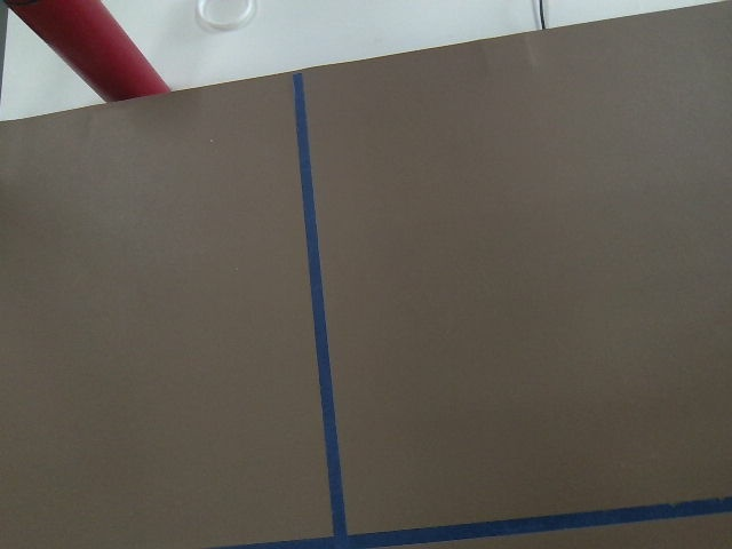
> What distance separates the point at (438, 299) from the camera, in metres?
0.428 m
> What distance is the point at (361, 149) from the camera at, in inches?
18.4 in
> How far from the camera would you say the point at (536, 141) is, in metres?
0.451 m
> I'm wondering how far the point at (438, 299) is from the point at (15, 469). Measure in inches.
14.7 in
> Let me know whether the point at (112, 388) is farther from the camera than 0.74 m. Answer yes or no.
No
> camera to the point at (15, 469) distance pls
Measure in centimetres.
43.3 cm
